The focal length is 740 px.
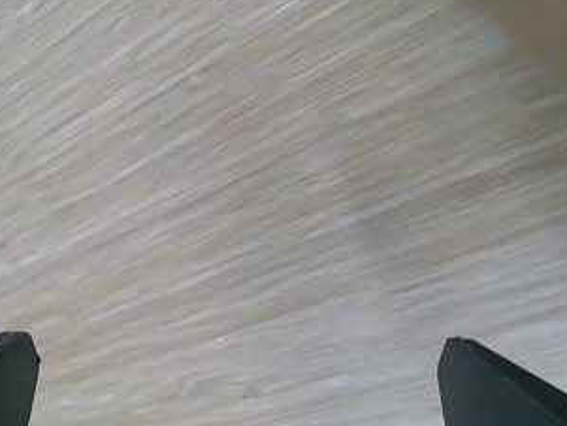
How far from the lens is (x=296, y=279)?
28.0 centimetres

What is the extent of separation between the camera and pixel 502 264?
24.3 centimetres

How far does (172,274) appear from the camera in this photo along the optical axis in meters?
0.309

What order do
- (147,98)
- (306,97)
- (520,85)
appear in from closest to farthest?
(520,85), (306,97), (147,98)

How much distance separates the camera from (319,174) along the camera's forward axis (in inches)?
10.65

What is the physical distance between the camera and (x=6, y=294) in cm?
36.2

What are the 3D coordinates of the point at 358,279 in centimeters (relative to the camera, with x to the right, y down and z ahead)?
(2.7, 2.4, 26.8)

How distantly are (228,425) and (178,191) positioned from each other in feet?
0.327

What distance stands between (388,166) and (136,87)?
0.376 ft

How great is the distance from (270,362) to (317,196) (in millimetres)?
70

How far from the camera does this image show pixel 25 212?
13.69 inches

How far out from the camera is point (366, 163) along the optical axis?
261mm

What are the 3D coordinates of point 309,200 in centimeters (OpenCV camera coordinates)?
(0.9, -0.4, 27.4)

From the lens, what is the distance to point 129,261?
1.050 ft

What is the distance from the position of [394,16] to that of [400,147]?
4.3 cm

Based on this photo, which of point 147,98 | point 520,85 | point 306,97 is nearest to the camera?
point 520,85

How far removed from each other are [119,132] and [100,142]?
1.2 centimetres

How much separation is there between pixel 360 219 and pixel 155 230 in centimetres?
9.4

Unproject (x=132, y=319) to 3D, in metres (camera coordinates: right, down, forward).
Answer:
(-0.067, 0.047, 0.323)

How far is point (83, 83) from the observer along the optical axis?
32.0 cm

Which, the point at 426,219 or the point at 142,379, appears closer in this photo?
the point at 426,219

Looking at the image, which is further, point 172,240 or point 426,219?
point 172,240

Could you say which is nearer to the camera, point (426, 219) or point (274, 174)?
point (426, 219)
